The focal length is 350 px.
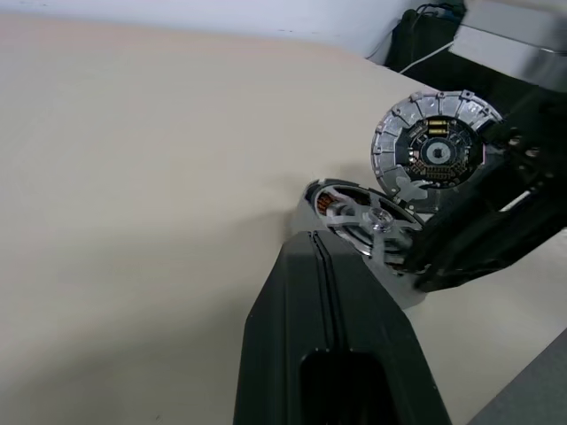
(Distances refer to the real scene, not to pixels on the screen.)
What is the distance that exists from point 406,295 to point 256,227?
10.0cm

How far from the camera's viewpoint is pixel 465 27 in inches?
4.64

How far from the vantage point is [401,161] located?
21.9 cm

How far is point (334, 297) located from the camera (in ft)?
0.22

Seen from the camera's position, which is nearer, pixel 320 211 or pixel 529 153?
pixel 529 153

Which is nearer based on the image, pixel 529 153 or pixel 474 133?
pixel 529 153

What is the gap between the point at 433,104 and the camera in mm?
204

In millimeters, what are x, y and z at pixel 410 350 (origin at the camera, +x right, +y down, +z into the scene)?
(22, 23, 60)

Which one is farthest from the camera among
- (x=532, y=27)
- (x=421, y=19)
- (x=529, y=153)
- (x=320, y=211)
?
(x=421, y=19)

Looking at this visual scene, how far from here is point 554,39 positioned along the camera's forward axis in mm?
109

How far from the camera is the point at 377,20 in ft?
3.34

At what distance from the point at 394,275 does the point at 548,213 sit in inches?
2.72

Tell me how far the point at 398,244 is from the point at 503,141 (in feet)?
0.22

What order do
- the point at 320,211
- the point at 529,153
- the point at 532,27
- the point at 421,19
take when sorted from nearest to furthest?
the point at 532,27 < the point at 529,153 < the point at 320,211 < the point at 421,19

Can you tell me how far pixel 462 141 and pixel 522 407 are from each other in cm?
14.0

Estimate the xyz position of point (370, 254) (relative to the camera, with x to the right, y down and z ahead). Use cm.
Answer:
(4.4, 1.8, 17.7)

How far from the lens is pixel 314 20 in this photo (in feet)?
2.89

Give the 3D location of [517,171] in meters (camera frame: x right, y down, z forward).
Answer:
(0.100, -0.020, 0.148)

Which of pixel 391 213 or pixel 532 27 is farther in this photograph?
pixel 391 213

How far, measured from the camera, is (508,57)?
0.375ft

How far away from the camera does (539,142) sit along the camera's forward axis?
141 millimetres

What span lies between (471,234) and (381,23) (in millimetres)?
1073

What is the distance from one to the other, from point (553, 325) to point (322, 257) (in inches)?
8.21
